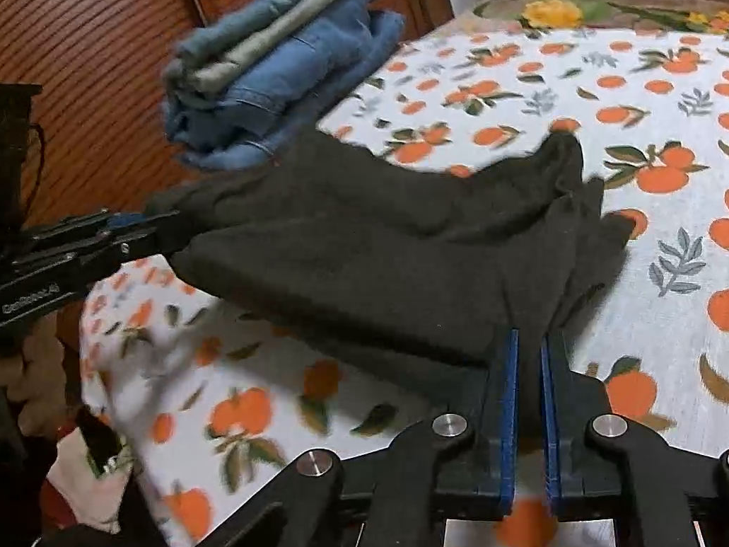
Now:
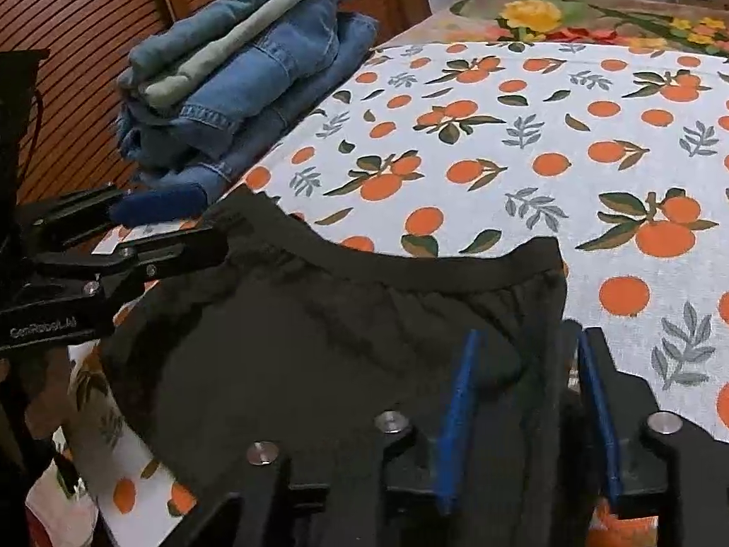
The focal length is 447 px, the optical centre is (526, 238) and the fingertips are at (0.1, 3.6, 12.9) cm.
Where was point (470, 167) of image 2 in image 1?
[493, 132]
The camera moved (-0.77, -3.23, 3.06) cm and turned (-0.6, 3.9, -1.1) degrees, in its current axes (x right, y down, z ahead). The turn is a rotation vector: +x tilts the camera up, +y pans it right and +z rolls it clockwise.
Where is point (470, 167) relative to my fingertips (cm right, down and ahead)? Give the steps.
Same point in image 1: (493, 132)
Lens distortion: small
Corrected for the turn = (493, 132) rotated by (0.6, -3.9, 1.1) degrees = (464, 125)
Shift in y = 125 − 167 = -42 px
Pixels from centre = 125 − 238 = -113 px
Depth = (focal length × move down − pixels from centre × move ahead) ÷ shift = (447 × (-3.23) − (-113) × 3.06) ÷ (-42) = (-1443.81 − (-345.78)) ÷ (-42) = -1098.03 ÷ (-42) = 26.1 cm
Right of the camera = (x − centre x) × depth ÷ focal length = (470 − 526) × 26.1 ÷ 447 = -3.3 cm
Down from the camera = (y − centre y) × depth ÷ focal length = (167 − 238) × 26.1 ÷ 447 = -4.1 cm
From the fingertips = (right, down, depth) − fingertips = (-3.3, -4.1, 26.1) − (0.1, 3.6, 12.9) = (-3.4, -7.7, 13.2) cm
If I closed now, would that point be between the fingertips? no
